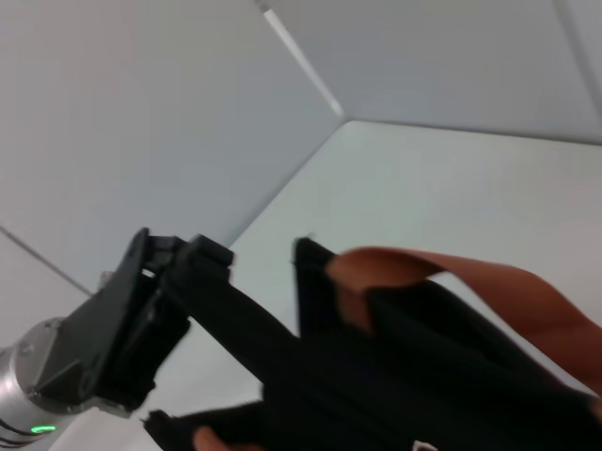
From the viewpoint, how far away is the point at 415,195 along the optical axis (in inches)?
23.51

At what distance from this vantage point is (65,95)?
656 millimetres

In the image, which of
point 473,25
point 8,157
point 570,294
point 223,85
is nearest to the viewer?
point 570,294

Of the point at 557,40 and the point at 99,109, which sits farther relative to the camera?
the point at 99,109

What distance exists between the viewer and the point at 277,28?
753mm

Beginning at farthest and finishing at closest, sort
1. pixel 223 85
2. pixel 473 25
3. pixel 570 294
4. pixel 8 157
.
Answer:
pixel 223 85
pixel 8 157
pixel 473 25
pixel 570 294

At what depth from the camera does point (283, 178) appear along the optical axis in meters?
0.829

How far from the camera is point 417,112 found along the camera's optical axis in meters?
0.667

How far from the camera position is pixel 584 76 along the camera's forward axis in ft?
1.439

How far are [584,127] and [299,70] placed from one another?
0.415 meters

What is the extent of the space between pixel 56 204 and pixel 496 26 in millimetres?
518

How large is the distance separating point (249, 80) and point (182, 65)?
94mm

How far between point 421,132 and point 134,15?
363mm

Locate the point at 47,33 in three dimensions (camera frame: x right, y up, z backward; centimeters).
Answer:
(-28.4, 21.2, -62.9)

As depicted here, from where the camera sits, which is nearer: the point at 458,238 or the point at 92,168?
the point at 458,238

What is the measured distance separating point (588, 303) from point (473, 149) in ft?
0.776

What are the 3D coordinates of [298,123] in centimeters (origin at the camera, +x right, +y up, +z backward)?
(-1.3, 14.9, -81.8)

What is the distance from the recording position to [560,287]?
16.32 inches

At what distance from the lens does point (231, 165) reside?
78.3 centimetres

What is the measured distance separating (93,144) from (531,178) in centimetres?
49.1

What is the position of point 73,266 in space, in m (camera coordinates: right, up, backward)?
(-0.289, -0.049, -0.711)

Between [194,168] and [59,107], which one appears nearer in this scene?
[59,107]

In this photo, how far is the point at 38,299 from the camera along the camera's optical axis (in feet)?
2.294
